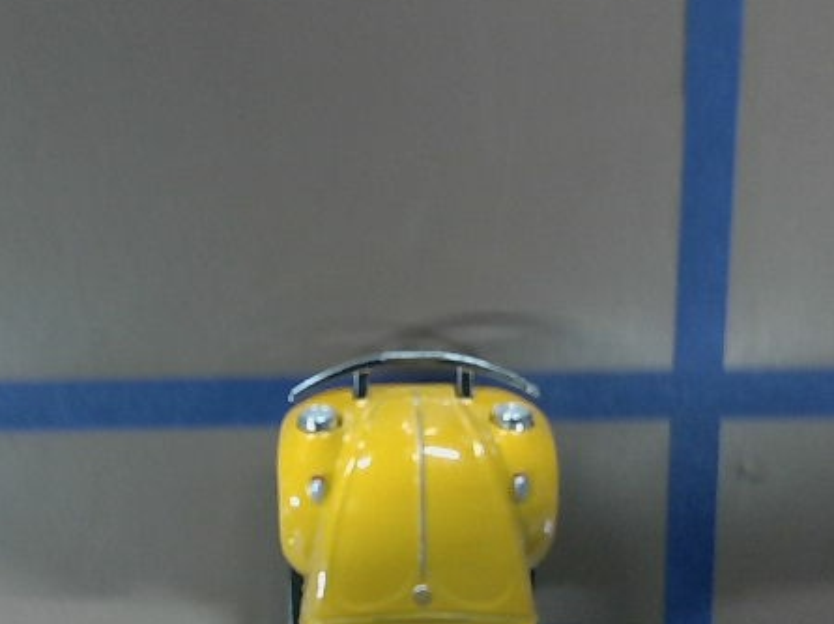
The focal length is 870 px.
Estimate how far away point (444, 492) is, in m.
0.15
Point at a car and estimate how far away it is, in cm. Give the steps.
Position in the image: (419, 482)
Endpoints: (300, 587), (530, 587)
Size in the image = 530 - 300 = 230 px
Actual size ~ 3.9 cm
Distance from the camera = focal length * actual size / size in the image = 870 * 3.9 / 230 = 14.8 cm
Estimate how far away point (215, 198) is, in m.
0.17
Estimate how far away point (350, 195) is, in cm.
16.8
